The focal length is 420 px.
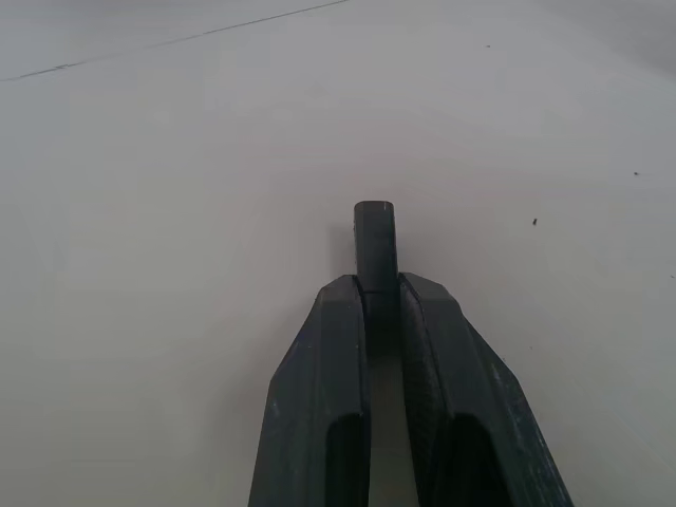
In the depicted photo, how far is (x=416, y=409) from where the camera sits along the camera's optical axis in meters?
0.073

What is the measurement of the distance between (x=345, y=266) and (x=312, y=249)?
1.1 cm

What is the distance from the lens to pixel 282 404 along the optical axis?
6.2cm

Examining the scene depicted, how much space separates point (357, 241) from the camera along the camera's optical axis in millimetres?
100

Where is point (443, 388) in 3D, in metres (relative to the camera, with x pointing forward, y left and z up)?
(0.062, -0.016, -0.020)

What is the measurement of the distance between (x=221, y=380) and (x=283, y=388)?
0.108ft

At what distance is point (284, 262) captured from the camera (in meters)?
0.112

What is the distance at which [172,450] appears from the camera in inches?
3.27

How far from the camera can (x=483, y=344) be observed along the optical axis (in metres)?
0.069

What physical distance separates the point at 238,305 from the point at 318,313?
0.119 feet

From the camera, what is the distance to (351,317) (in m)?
0.073

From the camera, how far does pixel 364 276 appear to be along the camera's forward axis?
0.096 m

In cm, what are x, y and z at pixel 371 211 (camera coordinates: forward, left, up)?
(10.2, -0.8, 1.0)

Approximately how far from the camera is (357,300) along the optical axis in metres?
0.080

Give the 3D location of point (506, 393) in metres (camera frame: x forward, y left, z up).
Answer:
(0.063, -0.026, -0.021)

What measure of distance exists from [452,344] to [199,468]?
55 mm

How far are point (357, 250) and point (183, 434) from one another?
0.178 feet
